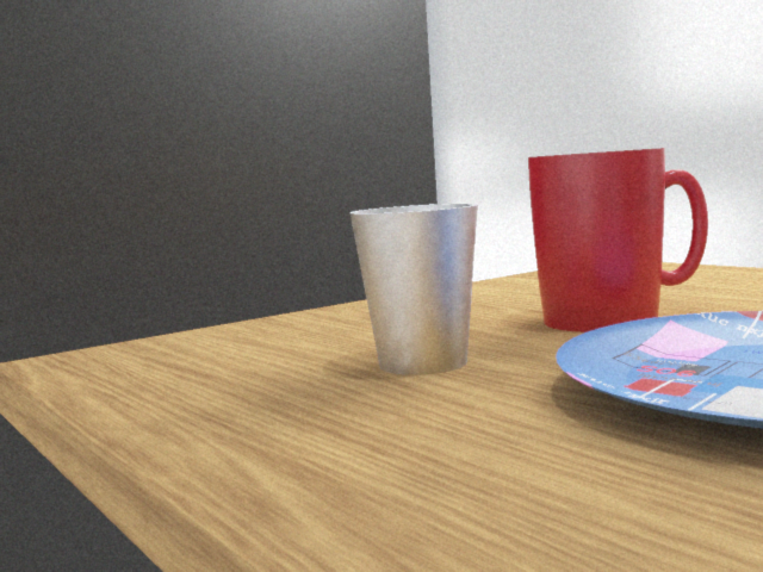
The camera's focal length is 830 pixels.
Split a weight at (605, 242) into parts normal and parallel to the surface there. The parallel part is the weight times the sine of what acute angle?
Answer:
87 deg.
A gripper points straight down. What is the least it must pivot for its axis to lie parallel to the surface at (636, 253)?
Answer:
4 deg.
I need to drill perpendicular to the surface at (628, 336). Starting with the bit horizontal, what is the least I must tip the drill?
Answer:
67 deg.
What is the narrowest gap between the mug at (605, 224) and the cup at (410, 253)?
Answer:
7.2 cm.
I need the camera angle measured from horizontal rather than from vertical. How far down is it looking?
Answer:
8 deg.
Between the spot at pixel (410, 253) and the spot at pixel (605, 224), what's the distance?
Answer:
14.2 cm.
